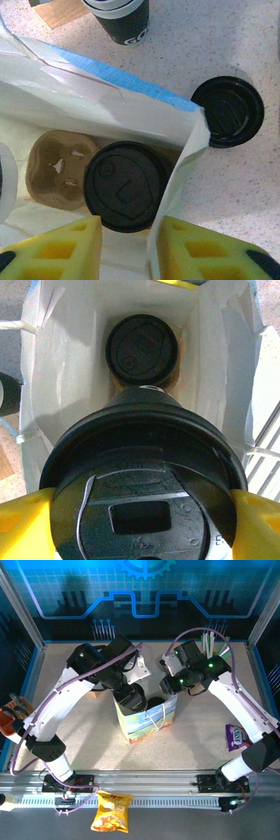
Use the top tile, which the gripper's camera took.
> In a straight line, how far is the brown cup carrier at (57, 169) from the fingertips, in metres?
around 0.25 m
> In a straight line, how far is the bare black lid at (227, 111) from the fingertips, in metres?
around 0.26 m
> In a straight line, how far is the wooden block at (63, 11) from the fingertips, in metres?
around 0.38 m
